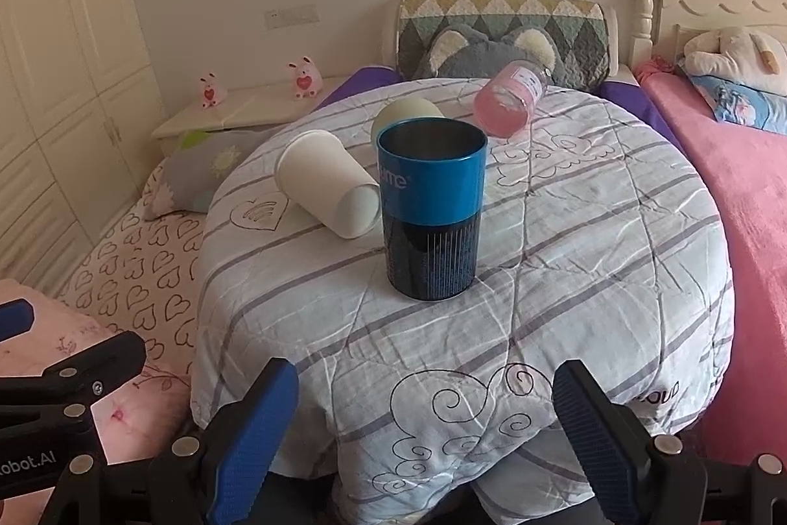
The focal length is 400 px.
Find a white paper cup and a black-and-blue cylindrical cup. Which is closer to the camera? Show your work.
White paper cup: at (314, 172), depth ≈ 32.1 cm
Black-and-blue cylindrical cup: at (447, 252), depth ≈ 24.9 cm
Depths: 24.9 < 32.1
Closer: black-and-blue cylindrical cup
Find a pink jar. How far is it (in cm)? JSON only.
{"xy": [504, 105], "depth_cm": 42.7}
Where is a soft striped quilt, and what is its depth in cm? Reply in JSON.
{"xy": [601, 252], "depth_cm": 29.2}
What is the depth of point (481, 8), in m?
1.066
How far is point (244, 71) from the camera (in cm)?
154.0
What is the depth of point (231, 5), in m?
1.317
